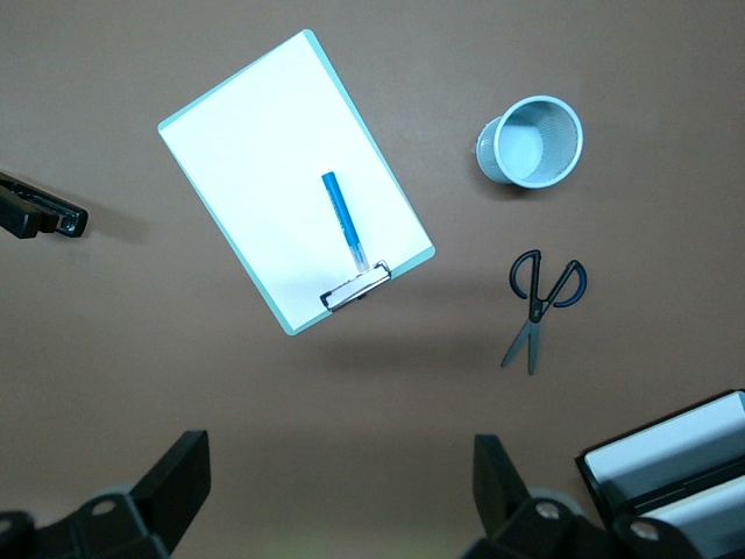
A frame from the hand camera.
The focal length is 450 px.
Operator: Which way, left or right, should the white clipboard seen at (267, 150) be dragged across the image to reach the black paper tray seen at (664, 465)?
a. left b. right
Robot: b
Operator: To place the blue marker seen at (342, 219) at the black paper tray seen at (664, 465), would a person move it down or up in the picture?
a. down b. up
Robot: a
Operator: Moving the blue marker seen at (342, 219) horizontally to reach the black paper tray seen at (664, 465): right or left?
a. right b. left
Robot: a
